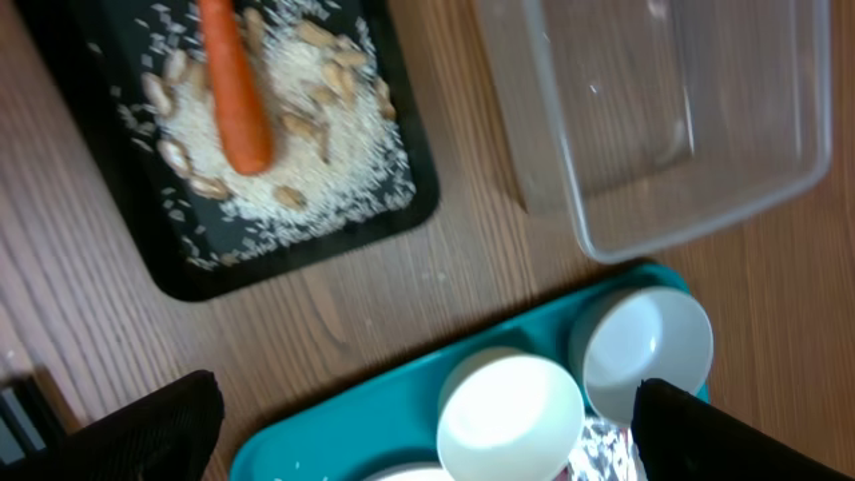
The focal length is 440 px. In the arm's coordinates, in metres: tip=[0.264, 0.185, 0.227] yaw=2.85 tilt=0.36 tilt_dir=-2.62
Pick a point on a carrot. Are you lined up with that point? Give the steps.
Carrot: pixel (242, 119)
Where the gripper would land: (349, 226)
Error right in the picture ~ -0.064 m
Error up in the picture ~ 0.071 m
Picture right, in the arm's axes = (cos(yaw), sin(yaw)) = (cos(2.85), sin(2.85)) = (-0.958, 0.287)
Picture up, in the arm's axes = (-sin(yaw), cos(yaw)) = (-0.287, -0.958)
Move = error right * picture right + error up * picture up = -0.064 * (-0.958, 0.287) + 0.071 * (-0.287, -0.958) = (0.041, -0.086) m
New position = tip + move = (0.264, 0.185) + (0.041, -0.086) = (0.305, 0.099) m
Length of the move = sqrt(0.041**2 + (-0.086)**2) = 0.095 m
Lined up (within 0.02 m)? 0.095 >= 0.02, so no
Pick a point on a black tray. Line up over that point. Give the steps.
Black tray: pixel (67, 22)
Where the gripper would land: (349, 226)
Error right in the picture ~ -0.159 m
Error up in the picture ~ 0.126 m
Picture right, in the arm's axes = (cos(yaw), sin(yaw)) = (cos(2.85), sin(2.85)) = (-0.958, 0.287)
Picture up, in the arm's axes = (-sin(yaw), cos(yaw)) = (-0.287, -0.958)
Move = error right * picture right + error up * picture up = -0.159 * (-0.958, 0.287) + 0.126 * (-0.287, -0.958) = (0.116, -0.166) m
New position = tip + move = (0.264, 0.185) + (0.116, -0.166) = (0.380, 0.019) m
Length of the move = sqrt(0.116**2 + (-0.166)**2) = 0.203 m
Lined up before the move (within 0.02 m)? 0.203 >= 0.02, so no
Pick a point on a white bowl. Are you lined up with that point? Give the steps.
White bowl: pixel (512, 418)
Where the gripper would land: (349, 226)
Error right in the picture ~ 0.134 m
Error up in the picture ~ -0.173 m
Picture right, in the arm's axes = (cos(yaw), sin(yaw)) = (cos(2.85), sin(2.85)) = (-0.958, 0.287)
Picture up, in the arm's axes = (-sin(yaw), cos(yaw)) = (-0.287, -0.958)
Move = error right * picture right + error up * picture up = 0.134 * (-0.958, 0.287) + (-0.173) * (-0.287, -0.958) = (-0.079, 0.204) m
New position = tip + move = (0.264, 0.185) + (-0.079, 0.204) = (0.185, 0.389) m
Length of the move = sqrt((-0.079)**2 + 0.204**2) = 0.219 m
Lined up (within 0.02 m)? 0.219 >= 0.02, so no
